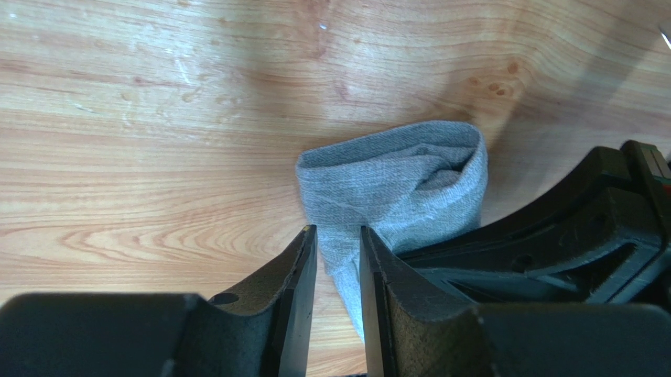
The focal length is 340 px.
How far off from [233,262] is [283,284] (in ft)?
0.380

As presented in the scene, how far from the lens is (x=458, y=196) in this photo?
5.95 inches

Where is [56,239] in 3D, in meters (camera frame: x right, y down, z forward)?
(-0.132, 0.022, 0.156)

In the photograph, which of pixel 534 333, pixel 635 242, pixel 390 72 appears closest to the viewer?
pixel 534 333

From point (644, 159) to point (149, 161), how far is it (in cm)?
19.6

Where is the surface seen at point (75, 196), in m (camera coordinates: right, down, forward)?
(-0.115, 0.002, 0.145)

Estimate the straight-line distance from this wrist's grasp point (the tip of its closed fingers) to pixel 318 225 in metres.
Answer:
0.019

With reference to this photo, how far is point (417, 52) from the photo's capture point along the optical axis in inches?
5.44

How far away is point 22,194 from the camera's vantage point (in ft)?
0.460

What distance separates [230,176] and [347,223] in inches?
2.29

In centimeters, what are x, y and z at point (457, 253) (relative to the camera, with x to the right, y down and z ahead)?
(5.8, 3.0, 16.6)

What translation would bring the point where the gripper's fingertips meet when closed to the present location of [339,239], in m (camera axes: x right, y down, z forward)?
(0.001, 0.005, 0.019)

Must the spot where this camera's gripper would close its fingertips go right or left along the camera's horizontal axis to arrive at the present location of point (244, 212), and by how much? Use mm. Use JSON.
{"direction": "left", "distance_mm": 47}

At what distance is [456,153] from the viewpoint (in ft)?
0.507

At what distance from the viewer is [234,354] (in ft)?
0.152

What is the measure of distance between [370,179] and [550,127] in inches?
4.12

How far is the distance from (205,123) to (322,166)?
0.053 m

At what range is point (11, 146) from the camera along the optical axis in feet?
0.419

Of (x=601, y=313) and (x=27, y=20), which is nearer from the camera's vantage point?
(x=601, y=313)

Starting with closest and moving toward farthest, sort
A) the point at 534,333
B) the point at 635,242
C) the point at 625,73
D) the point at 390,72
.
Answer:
1. the point at 534,333
2. the point at 635,242
3. the point at 390,72
4. the point at 625,73

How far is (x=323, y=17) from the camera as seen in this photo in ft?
0.404

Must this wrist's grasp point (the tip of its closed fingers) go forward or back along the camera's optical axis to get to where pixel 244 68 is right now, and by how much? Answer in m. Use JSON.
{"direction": "back", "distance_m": 0.021}

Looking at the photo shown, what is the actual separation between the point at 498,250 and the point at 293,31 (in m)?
0.125

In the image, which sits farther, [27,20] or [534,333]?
[27,20]

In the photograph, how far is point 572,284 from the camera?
0.423ft

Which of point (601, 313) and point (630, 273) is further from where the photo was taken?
point (630, 273)

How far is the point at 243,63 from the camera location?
0.417 feet
